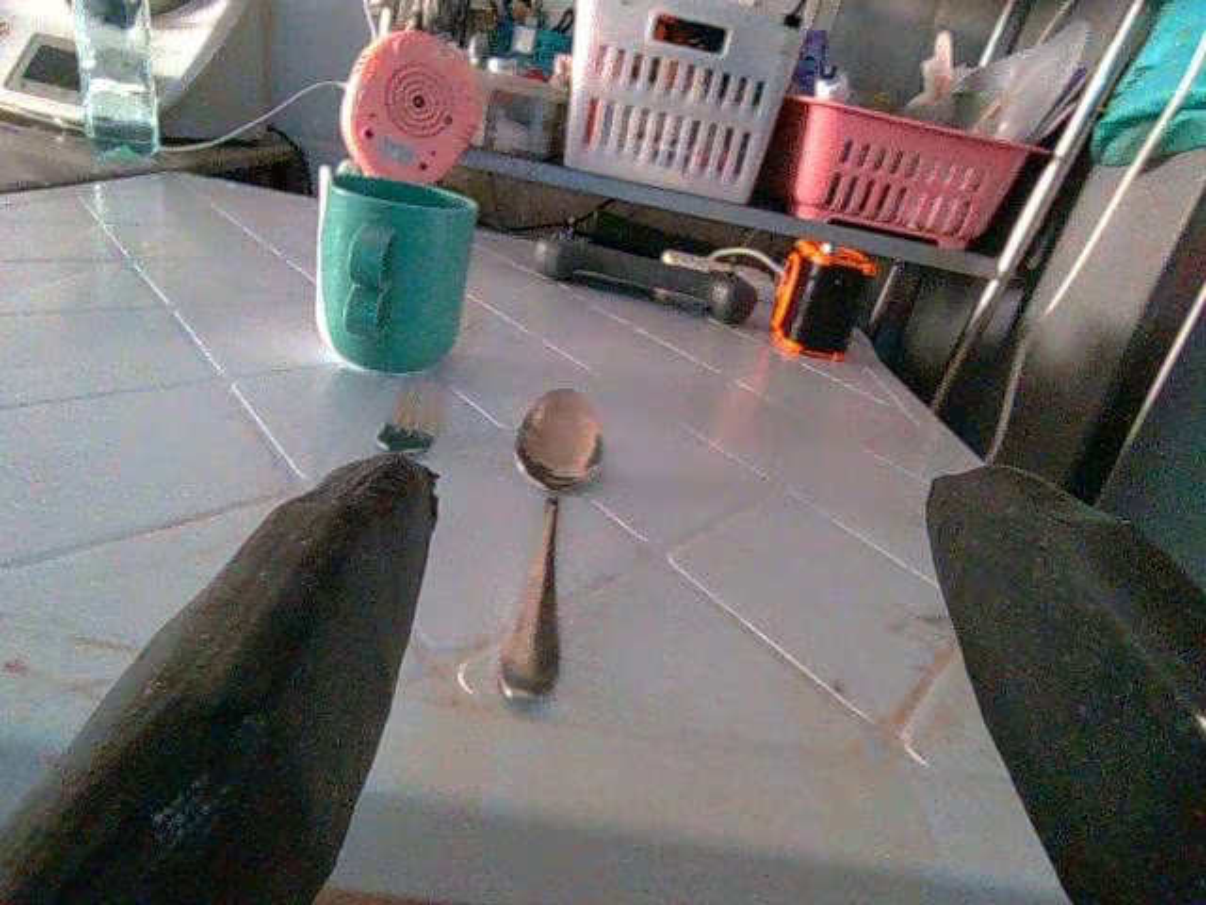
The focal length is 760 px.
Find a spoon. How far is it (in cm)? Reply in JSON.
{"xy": [558, 444], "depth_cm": 35.9}
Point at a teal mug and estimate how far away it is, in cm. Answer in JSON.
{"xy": [396, 240], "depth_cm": 37.4}
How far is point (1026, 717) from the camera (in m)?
0.079
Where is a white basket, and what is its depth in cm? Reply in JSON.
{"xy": [668, 114], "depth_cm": 81.5}
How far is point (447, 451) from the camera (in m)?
0.356
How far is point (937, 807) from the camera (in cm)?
22.1
